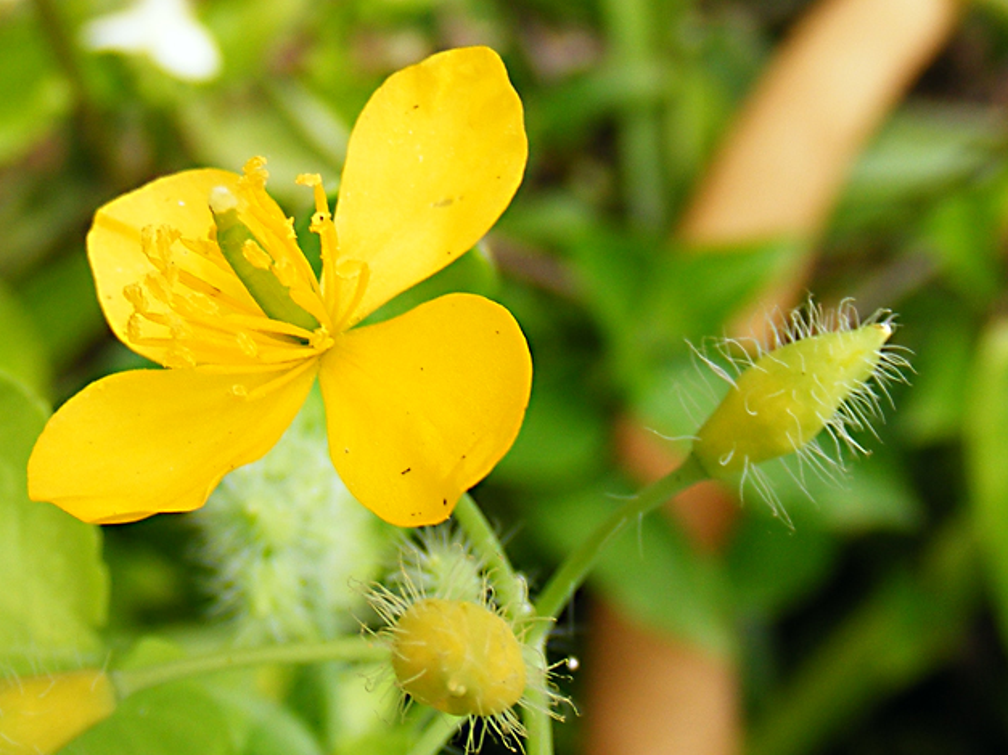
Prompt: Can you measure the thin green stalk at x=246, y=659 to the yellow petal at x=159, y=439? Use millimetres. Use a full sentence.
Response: The straight-line distance between the thin green stalk at x=246, y=659 and the yellow petal at x=159, y=439 is 9 mm.

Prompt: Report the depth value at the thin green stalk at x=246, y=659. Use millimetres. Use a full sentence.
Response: The z-distance from the camera to the thin green stalk at x=246, y=659 is 63 mm.

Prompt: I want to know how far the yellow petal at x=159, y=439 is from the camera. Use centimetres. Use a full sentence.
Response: From where the picture was taken, the yellow petal at x=159, y=439 is about 6.5 cm away.

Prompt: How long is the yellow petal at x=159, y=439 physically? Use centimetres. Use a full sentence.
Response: A ruler laid along the yellow petal at x=159, y=439 would read about 1.1 cm.

